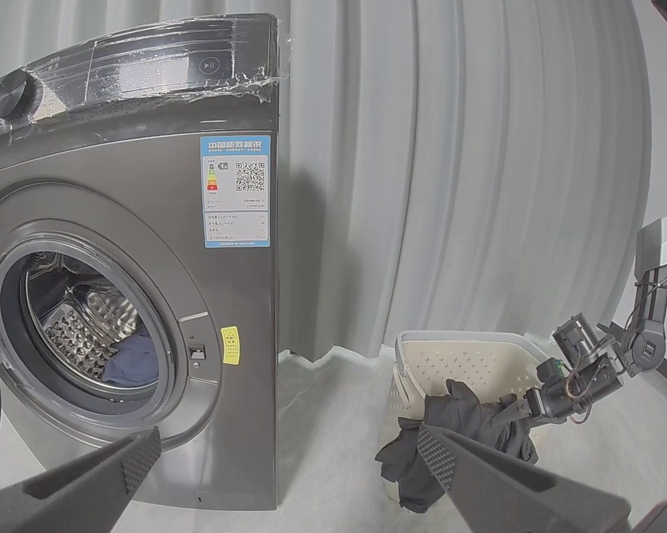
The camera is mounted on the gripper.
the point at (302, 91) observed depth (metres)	0.757
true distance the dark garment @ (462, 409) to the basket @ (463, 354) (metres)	0.311
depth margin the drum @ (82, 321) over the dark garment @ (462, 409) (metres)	0.128
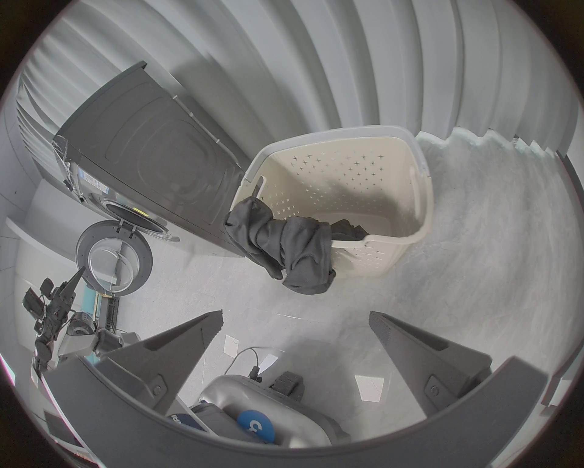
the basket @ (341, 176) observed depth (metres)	0.432
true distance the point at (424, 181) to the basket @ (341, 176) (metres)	0.262
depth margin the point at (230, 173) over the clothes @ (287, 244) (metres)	0.392
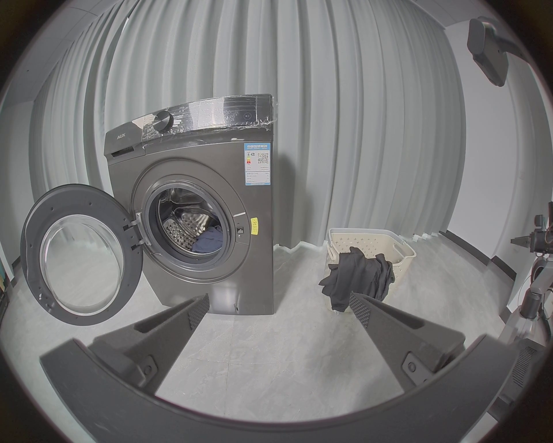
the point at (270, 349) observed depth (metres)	0.496
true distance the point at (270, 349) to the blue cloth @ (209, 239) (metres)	0.553
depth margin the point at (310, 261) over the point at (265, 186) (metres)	0.649
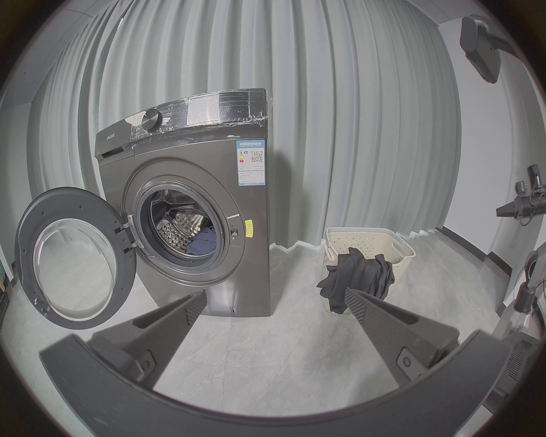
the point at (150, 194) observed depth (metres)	0.361
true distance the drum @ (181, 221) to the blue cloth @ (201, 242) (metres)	0.221
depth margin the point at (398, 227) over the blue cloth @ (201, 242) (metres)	0.596
